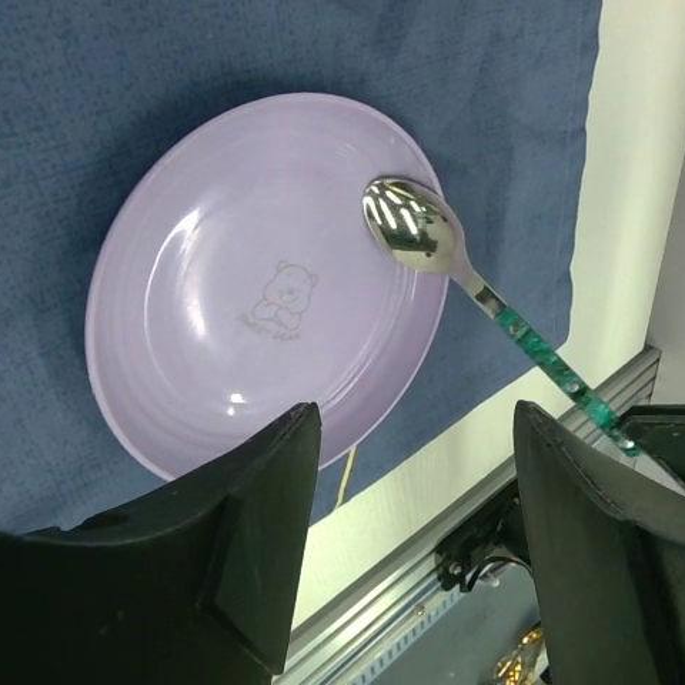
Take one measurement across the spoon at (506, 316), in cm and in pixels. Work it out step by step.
Physical size: about 21.2 cm
Edges: (372, 182), (641, 451)
Apparent size = sqrt((641 - 372)^2 + (451 - 182)^2) = 380 px
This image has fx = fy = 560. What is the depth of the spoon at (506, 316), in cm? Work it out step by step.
Distance = focal length * physical size / apparent size = 560 * 21.2 / 380 = 31.2 cm
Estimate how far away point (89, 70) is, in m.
0.192
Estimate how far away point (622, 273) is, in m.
0.565
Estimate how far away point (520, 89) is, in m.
0.346
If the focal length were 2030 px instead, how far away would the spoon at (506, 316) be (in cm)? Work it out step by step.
Distance = focal length * physical size / apparent size = 2030 * 21.2 / 380 = 113.3 cm
